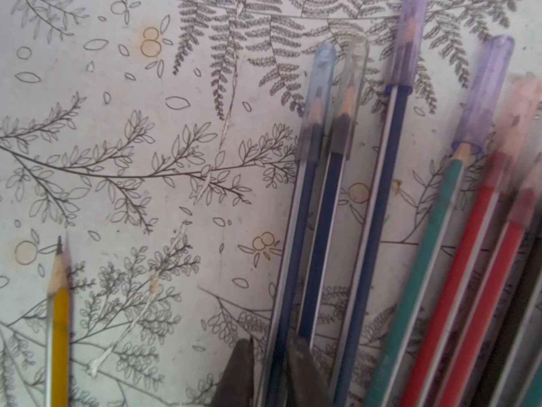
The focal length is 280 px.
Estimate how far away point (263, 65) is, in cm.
12.3
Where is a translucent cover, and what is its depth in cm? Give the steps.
Location: (484, 94)
Edges: (468, 143), (505, 35)
Span in the image = √((505 − 468)² + (143 − 35)²) = 114 px
True span ≈ 4.7 cm
Distance from the camera = focal length × true span / span in the image = 280 × 4.7 / 114 = 11.5 cm
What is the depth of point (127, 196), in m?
0.116
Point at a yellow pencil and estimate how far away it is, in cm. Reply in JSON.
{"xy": [57, 353], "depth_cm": 10.5}
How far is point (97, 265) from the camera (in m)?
0.112
